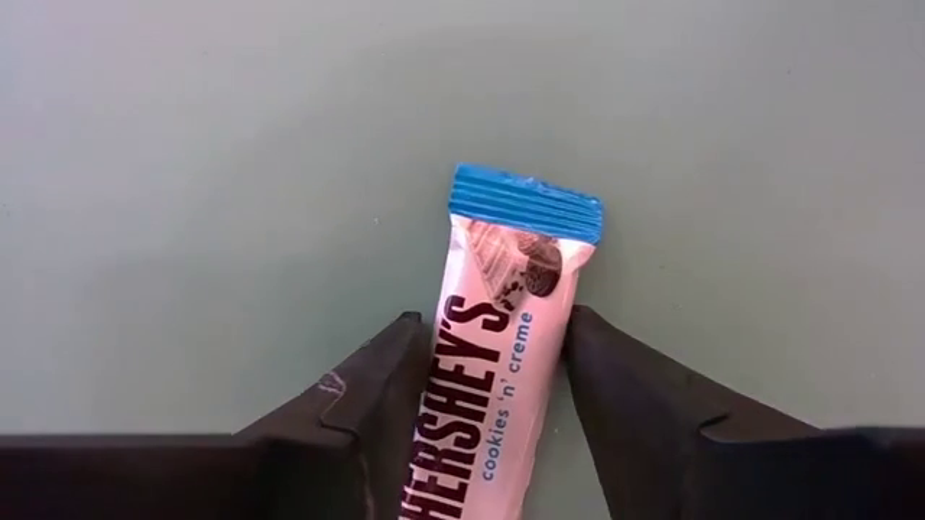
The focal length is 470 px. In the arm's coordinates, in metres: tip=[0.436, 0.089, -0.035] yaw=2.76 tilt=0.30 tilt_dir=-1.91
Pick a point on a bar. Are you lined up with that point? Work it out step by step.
Bar: at (497, 367)
Spot straight below the gripper: (506, 340)
Error right in the image: about -0.003 m
Error up in the image: about -0.001 m
Image right, in the arm's axes = (cos(yaw), sin(yaw)) = (cos(2.76), sin(2.76)) = (-0.928, 0.372)
Image up, in the arm's axes = (-sin(yaw), cos(yaw)) = (-0.372, -0.928)
Move = error right * image right + error up * image up = -0.003 * (-0.928, 0.372) + (-0.001) * (-0.372, -0.928) = (0.003, 0.000) m
Goal = tip + move = (0.436, 0.089) + (0.003, 0.000) = (0.439, 0.089) m
Length of the move = sqrt(0.003^2 + 0.000^2) = 0.003 m
Lined up (within 0.02 m)? 0.003 < 0.02, so yes
